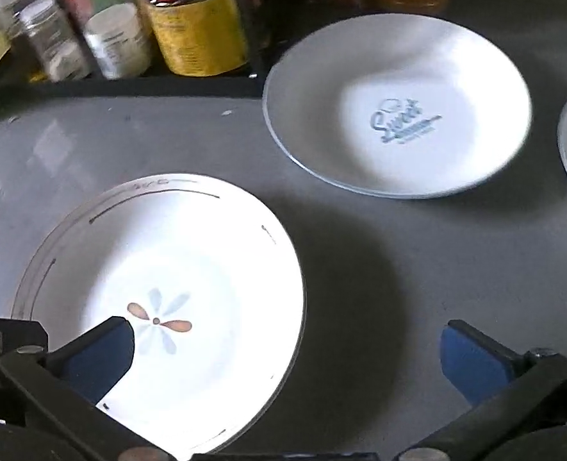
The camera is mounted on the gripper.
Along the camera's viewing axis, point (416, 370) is 25.8 centimetres out.
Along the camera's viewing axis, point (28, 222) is 33.3 centimetres out.
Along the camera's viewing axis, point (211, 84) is 38.1 centimetres out.
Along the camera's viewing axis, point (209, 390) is 24.6 centimetres out.
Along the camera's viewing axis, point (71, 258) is 29.5 centimetres out.
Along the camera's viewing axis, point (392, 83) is 36.9 centimetres out.
